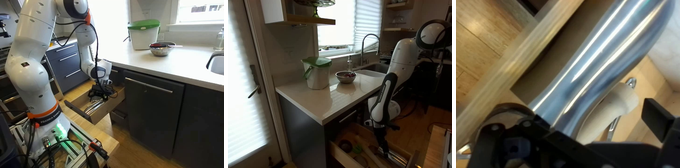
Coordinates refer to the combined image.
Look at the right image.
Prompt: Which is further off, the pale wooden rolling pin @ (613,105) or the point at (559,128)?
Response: The pale wooden rolling pin @ (613,105)

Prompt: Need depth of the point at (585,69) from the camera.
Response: 14.2 cm

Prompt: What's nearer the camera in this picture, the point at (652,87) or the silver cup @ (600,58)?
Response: The silver cup @ (600,58)

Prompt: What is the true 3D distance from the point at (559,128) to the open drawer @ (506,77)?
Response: 6.2 cm

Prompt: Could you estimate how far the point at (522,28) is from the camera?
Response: 75.1 cm

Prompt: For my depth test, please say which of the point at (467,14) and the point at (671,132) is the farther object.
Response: The point at (467,14)

